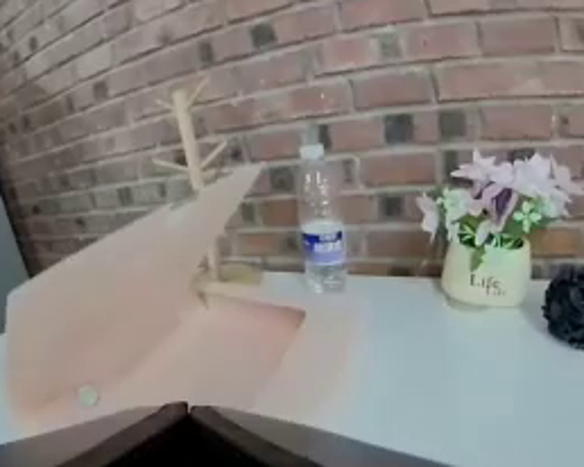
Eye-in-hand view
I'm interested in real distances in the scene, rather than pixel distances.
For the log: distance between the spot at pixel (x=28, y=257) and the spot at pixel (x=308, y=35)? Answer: approximately 1.019 m
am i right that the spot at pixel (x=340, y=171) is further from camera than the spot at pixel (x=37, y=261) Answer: no
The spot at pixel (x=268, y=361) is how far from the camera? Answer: approximately 0.403 m
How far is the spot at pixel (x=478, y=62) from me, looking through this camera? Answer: approximately 0.455 m
